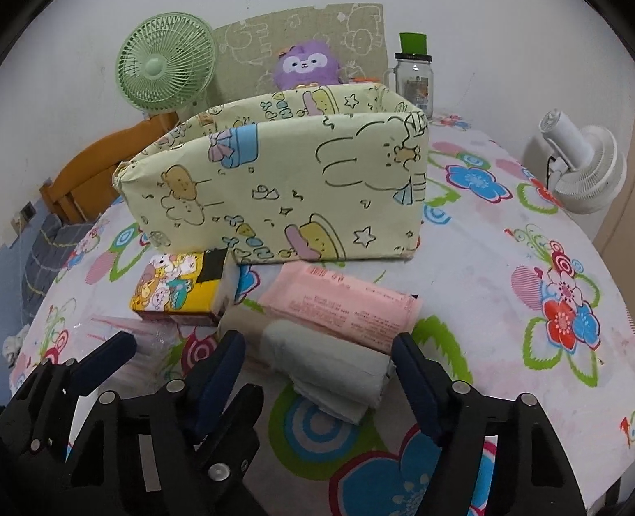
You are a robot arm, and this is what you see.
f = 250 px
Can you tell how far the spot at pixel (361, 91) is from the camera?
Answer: About 206 millimetres.
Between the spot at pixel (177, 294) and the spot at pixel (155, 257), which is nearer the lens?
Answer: The spot at pixel (177, 294) is nearer the lens.
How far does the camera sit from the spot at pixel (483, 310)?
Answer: 128 millimetres or so.
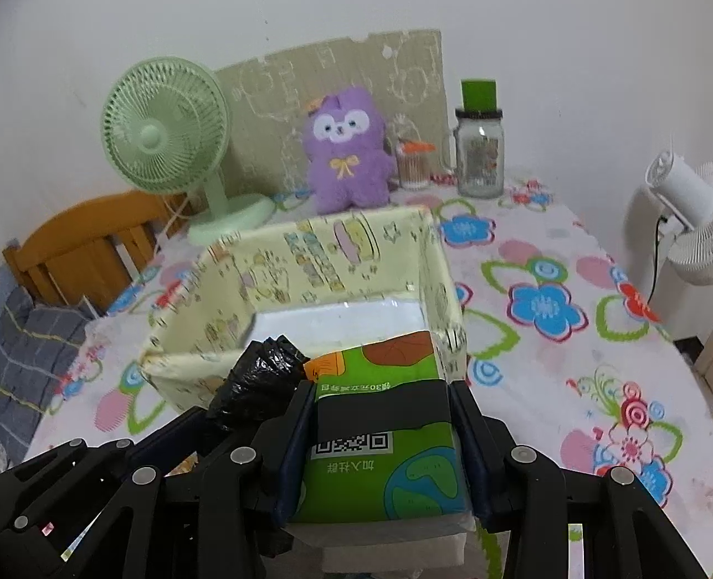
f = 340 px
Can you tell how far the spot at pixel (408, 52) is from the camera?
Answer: About 482 millimetres.
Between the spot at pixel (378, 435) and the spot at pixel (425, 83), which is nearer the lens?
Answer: The spot at pixel (378, 435) is nearer the lens.
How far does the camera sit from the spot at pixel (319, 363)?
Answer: 124 millimetres or so.
